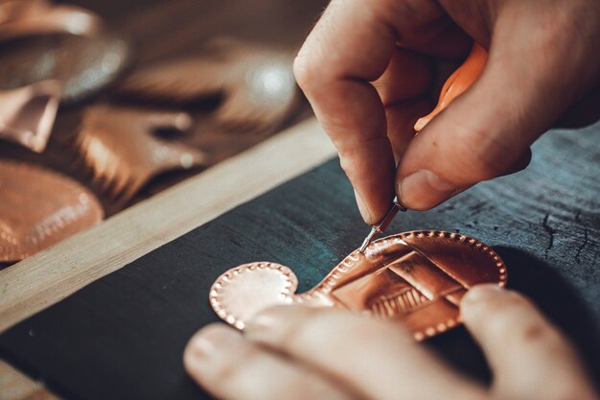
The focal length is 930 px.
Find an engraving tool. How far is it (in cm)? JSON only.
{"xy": [443, 103], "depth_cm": 27.7}
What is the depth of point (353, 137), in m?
0.264
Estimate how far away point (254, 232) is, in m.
0.280
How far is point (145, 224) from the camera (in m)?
0.295
